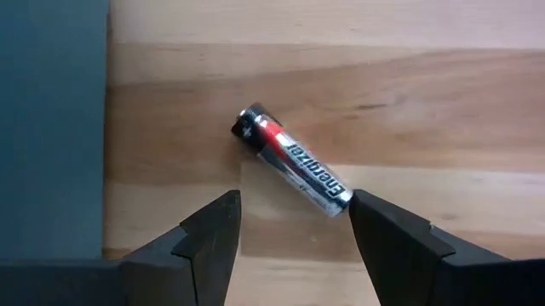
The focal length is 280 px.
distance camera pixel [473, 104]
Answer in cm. About 9.9 centimetres from the camera.
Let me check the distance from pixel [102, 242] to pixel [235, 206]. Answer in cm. Best guess: 7.8 centimetres.
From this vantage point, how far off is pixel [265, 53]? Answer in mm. That's 100 millimetres.
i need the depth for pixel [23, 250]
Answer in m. It's 0.118 metres away.
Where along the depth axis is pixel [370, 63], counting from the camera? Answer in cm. 9.8 centimetres.
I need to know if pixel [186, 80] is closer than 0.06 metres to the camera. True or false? false
